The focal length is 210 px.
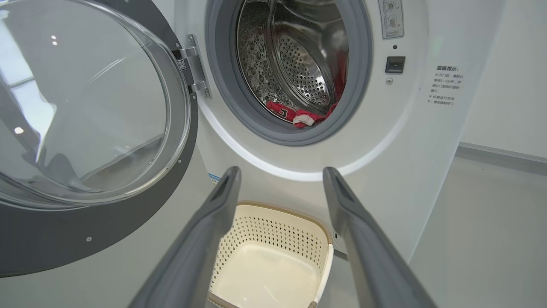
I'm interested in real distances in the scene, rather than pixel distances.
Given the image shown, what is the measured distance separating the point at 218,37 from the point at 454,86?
376 millimetres

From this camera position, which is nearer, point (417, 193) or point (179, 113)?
point (417, 193)

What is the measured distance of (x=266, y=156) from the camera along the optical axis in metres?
0.48

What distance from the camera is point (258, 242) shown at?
1.816 feet

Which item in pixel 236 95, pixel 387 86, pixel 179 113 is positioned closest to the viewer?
pixel 387 86

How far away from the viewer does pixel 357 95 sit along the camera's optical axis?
302 millimetres

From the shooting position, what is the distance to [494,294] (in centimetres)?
40.3

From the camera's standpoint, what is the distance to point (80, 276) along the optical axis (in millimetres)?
546

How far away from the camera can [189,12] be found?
0.39 meters

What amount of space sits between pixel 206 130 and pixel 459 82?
1.565ft

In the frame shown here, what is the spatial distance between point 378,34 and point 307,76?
0.46 meters

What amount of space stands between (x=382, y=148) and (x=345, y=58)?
0.40 meters

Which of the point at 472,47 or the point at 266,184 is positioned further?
the point at 266,184

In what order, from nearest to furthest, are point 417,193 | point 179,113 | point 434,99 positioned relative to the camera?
point 434,99, point 417,193, point 179,113

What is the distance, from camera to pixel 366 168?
33.9 centimetres

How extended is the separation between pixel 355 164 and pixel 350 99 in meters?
0.11

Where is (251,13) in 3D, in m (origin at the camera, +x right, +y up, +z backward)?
(-0.057, 0.373, -0.560)

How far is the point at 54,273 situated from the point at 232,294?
51.4 cm

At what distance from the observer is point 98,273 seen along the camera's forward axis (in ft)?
1.80

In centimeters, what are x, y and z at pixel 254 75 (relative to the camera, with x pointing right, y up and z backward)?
(-5.3, 23.4, -63.7)

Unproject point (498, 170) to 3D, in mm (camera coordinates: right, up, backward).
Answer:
(779, -62, -693)

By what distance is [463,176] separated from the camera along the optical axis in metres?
0.69
